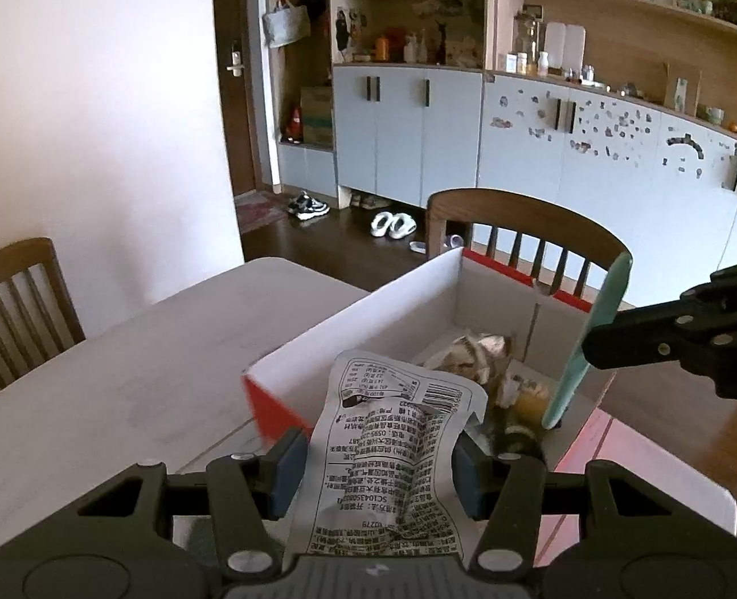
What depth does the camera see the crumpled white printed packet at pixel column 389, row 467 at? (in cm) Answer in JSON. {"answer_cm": 12.1}
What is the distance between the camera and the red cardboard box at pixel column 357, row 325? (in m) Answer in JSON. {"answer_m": 0.378}
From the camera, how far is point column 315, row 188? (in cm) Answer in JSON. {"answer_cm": 292.8}
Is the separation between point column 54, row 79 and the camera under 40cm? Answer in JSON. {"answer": false}
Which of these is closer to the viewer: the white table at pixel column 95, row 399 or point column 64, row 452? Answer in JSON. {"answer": "point column 64, row 452"}
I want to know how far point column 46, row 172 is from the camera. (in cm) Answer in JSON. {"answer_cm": 82.3}
